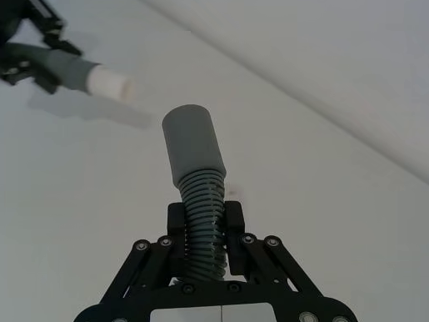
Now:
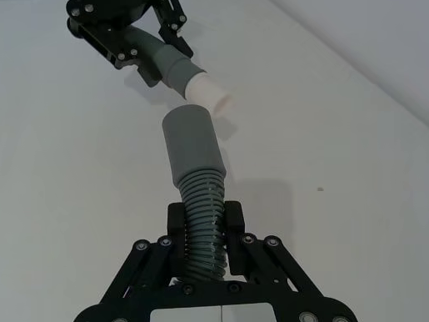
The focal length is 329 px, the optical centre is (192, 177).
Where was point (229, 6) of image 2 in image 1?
[103, 23]
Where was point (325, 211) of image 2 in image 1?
hidden
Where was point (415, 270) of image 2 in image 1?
[310, 254]
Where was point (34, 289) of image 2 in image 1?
out of view
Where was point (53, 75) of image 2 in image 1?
out of view
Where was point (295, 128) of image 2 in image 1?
hidden
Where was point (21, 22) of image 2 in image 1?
out of view
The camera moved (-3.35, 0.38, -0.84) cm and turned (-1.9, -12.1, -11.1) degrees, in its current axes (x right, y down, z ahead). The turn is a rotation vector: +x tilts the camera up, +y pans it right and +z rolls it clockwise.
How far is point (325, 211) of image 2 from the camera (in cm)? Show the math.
In image 1: hidden, so can't triangulate
Estimated depth ≈ 25.4 cm
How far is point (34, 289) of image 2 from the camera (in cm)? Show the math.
In image 1: out of view, so can't triangulate
Estimated depth ≈ 23.1 cm
